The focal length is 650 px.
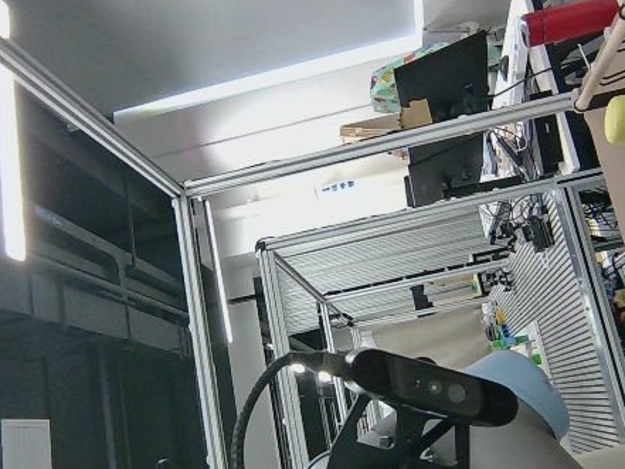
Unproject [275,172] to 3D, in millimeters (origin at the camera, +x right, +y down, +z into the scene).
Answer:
(-83, -140, 1489)

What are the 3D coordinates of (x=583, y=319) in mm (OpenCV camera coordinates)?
(810, 255, 1930)

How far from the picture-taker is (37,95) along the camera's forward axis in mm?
1121

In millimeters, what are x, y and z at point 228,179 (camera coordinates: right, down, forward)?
(-189, -125, 1495)

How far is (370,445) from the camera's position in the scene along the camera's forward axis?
0.346 meters

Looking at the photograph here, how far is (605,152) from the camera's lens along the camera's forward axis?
1.330 m

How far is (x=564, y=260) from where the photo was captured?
2002mm

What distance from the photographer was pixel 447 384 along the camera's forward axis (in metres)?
0.334

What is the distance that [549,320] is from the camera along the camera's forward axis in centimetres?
240.3

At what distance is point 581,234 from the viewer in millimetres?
1925

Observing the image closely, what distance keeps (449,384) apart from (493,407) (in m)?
0.026

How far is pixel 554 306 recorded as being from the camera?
227.4 cm

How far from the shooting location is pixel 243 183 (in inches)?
58.91
